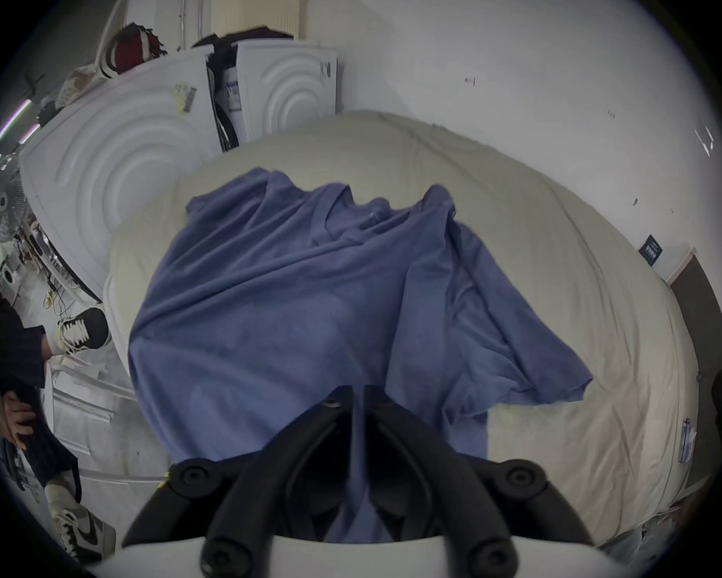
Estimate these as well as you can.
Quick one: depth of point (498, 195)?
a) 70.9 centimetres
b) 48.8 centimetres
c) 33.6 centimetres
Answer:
c
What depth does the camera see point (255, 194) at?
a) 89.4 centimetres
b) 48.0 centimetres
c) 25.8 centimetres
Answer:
c
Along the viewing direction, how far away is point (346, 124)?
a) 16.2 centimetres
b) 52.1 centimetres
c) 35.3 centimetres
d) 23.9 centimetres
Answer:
b
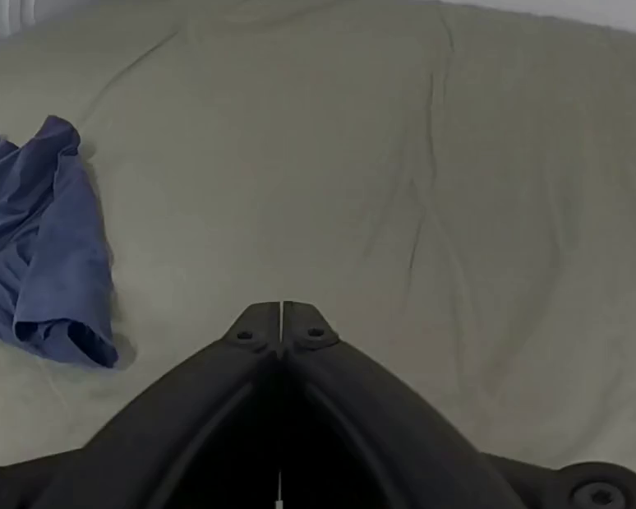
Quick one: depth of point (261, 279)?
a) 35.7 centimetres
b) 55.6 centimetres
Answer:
a
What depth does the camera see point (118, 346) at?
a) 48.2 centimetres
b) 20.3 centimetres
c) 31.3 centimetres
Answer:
c
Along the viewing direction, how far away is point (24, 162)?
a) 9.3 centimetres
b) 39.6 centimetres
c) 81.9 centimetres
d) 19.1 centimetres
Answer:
b
